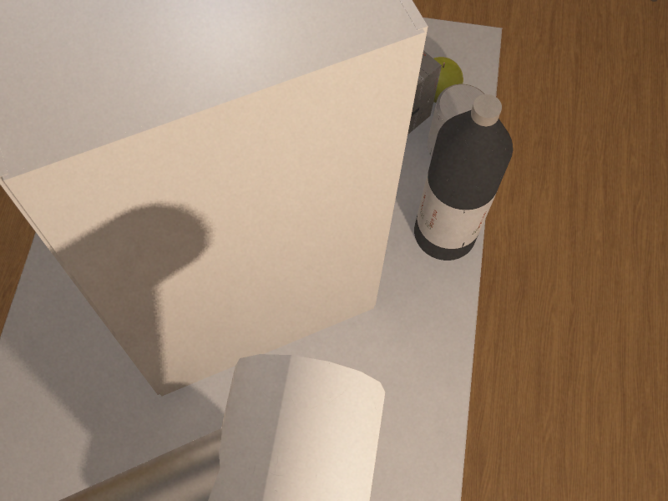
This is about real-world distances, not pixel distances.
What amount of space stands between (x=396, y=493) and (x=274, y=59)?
2.043 feet

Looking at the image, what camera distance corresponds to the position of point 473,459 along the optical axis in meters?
1.902

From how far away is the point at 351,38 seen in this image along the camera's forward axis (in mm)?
566

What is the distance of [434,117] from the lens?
1.115 m

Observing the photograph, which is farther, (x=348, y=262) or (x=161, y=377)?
(x=161, y=377)

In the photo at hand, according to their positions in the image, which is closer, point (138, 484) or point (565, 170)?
point (138, 484)

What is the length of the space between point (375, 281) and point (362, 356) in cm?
12.1

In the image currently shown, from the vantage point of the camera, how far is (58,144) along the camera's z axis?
0.528m

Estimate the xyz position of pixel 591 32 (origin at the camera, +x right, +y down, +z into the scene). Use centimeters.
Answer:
(76.7, -64.8, 241.5)

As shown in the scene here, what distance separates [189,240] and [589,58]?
197.4cm

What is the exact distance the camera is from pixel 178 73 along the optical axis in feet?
1.811

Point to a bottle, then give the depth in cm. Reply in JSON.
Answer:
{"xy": [463, 179], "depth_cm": 91.6}

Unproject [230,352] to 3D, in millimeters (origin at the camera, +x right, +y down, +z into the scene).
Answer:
(-127, 126, 1002)

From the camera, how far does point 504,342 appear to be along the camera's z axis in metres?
2.020

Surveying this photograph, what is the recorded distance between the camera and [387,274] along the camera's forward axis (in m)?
1.112

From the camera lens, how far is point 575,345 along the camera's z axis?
2021mm

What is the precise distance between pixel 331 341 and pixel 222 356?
151 mm

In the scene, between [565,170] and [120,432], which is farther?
[565,170]
